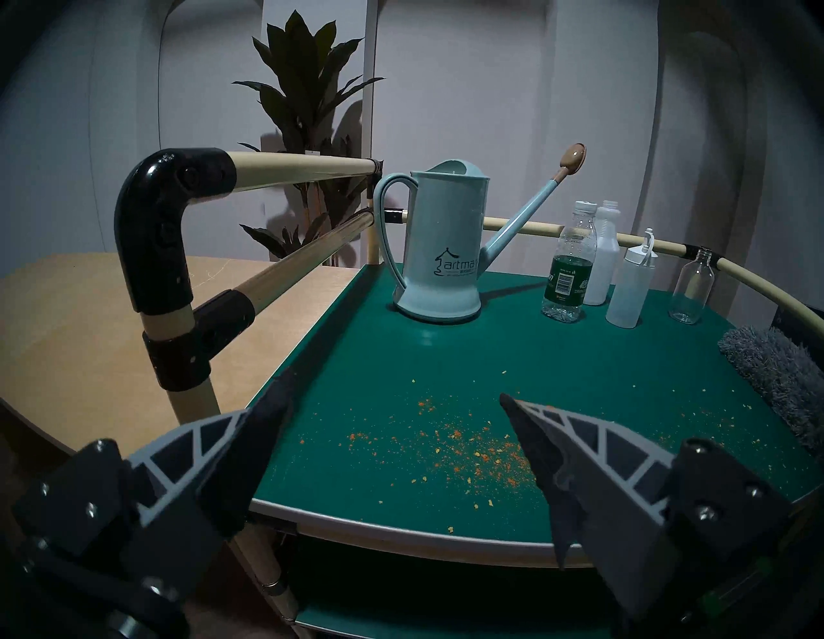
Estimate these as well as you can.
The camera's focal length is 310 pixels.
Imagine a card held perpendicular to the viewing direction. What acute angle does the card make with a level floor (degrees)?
64°
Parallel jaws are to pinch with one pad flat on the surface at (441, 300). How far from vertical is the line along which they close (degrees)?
75°
